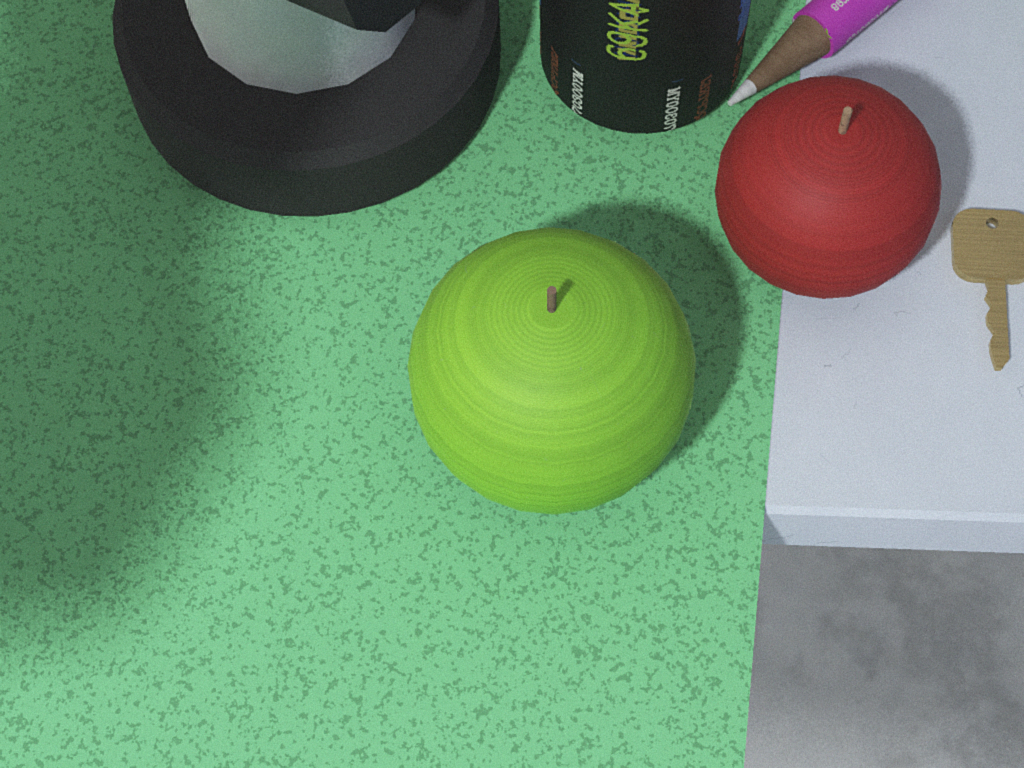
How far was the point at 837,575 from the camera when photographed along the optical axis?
54.00 inches

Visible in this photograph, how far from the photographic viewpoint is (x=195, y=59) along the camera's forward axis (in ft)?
1.793

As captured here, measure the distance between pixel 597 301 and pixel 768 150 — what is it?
7.8 centimetres

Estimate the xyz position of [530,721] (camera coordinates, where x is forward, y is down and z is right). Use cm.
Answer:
(49.1, 9.4, 0.5)

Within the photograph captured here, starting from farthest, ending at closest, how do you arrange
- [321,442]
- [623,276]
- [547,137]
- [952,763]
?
[952,763]
[547,137]
[321,442]
[623,276]

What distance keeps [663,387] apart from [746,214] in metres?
0.070

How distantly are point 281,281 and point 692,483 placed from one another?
0.143m

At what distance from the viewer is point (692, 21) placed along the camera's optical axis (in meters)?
0.516

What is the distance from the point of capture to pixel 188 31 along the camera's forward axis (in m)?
0.551

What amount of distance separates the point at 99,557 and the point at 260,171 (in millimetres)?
125

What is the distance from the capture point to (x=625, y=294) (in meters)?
0.469

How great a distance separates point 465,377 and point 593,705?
0.102 meters

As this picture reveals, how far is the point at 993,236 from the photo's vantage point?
1.807 ft

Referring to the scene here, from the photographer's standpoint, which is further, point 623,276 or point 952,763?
point 952,763

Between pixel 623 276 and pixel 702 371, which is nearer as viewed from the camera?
pixel 623 276

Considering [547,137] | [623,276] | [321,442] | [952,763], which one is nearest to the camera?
[623,276]

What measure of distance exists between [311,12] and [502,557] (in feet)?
0.547

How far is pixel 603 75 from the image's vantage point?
0.542 meters

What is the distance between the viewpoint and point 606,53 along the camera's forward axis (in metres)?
0.532

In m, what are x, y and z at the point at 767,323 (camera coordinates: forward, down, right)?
(0.543, -0.019, 0.079)

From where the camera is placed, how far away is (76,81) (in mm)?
586

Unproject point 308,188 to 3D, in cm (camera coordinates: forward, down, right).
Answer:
(54.2, -6.0, -6.3)

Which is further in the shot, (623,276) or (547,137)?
(547,137)
